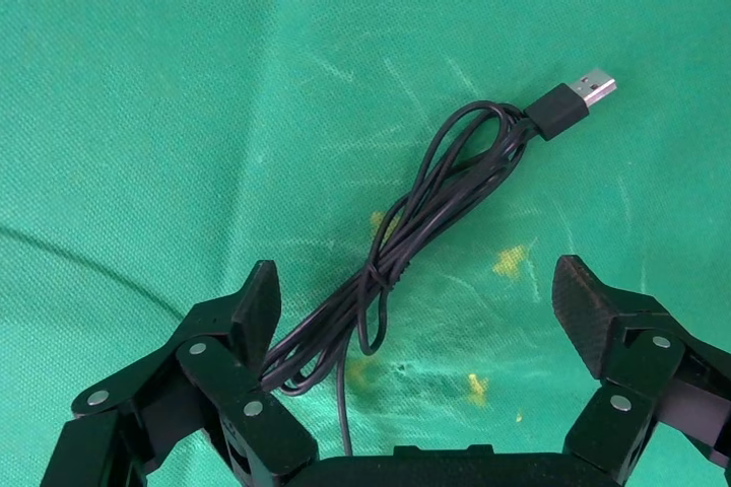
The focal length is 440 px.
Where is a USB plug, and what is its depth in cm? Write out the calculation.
Location: (575, 98)
Opposite edges: (537, 125), (608, 75)
Span in pixels = √((608 − 537)² + (125 − 75)²) = 87 px
Actual span ≈ 3.3 cm
Distance = focal length × actual span / span in pixels = 440 × 3.3 / 87 = 16.7 cm
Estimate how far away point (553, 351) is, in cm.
20.2
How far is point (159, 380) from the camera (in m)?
0.096
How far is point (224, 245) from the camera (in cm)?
16.6
